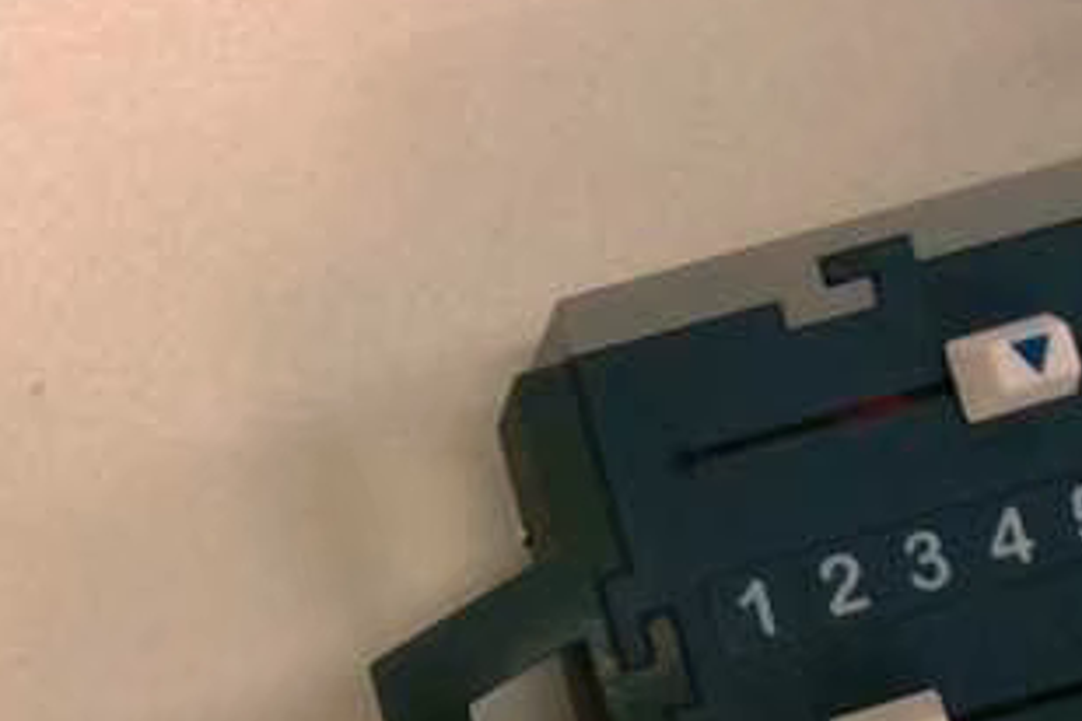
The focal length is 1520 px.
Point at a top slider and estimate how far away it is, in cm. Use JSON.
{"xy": [1017, 362], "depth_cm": 24.3}
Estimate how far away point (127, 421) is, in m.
0.345
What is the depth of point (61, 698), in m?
0.344
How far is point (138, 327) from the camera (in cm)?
34.6
